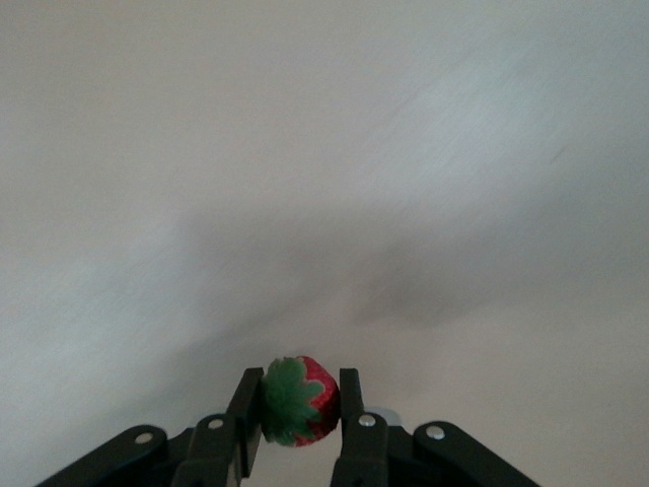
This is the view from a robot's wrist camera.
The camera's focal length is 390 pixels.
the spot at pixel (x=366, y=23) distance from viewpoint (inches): 8
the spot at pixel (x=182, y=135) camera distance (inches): 9
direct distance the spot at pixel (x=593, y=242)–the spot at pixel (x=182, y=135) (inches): 9
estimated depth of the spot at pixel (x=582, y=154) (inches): 8
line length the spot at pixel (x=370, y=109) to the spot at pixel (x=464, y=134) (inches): 2
